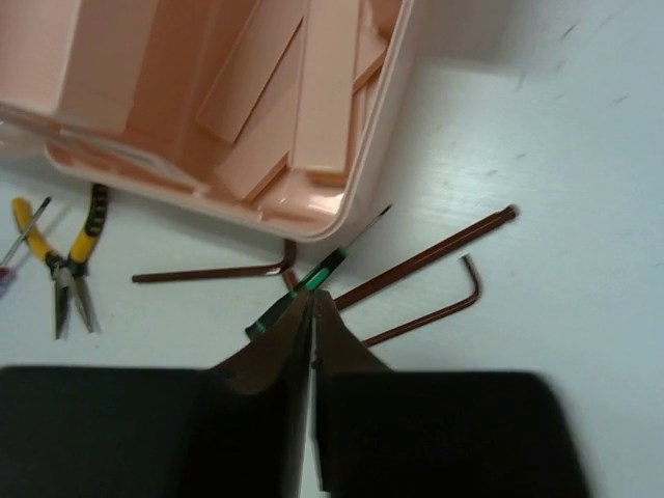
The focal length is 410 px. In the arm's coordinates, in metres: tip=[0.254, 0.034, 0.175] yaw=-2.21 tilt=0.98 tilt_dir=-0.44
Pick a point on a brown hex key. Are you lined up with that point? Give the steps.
Brown hex key: pixel (266, 270)
Where the gripper would land if lowered vertically: (385, 291)
Offset right in the picture: about -0.099 m
Offset up in the picture: about 0.015 m
Picture right, in the arm's axes = (cos(yaw), sin(yaw)) = (cos(-2.21), sin(-2.21)) = (-0.597, -0.803)
Picture up, in the arm's axes = (-sin(yaw), cos(yaw)) = (0.803, -0.597)
Move = offset right * picture right + offset up * picture up = -0.099 * (-0.597, -0.803) + 0.015 * (0.803, -0.597) = (0.071, 0.071) m
Target = tip + move = (0.254, 0.034) + (0.071, 0.071) = (0.325, 0.105) m
Distance to move = sqrt(0.071^2 + 0.071^2) = 0.100 m
Lined up (within 0.02 m)? 0.100 >= 0.02, so no
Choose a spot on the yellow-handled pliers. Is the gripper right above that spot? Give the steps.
Yellow-handled pliers: pixel (67, 272)
Where the gripper would land if lowered vertically: (385, 291)
Offset right in the picture: about -0.301 m
Offset up in the picture: about 0.012 m
Picture right, in the arm's axes = (cos(yaw), sin(yaw)) = (cos(-2.21), sin(-2.21)) = (-0.597, -0.803)
Picture up, in the arm's axes = (-sin(yaw), cos(yaw)) = (0.803, -0.597)
Move = offset right * picture right + offset up * picture up = -0.301 * (-0.597, -0.803) + 0.012 * (0.803, -0.597) = (0.189, 0.235) m
Target = tip + move = (0.254, 0.034) + (0.189, 0.235) = (0.443, 0.269) m
Distance to move = sqrt(0.189^2 + 0.235^2) = 0.302 m
Lined up (within 0.02 m)? 0.302 >= 0.02, so no
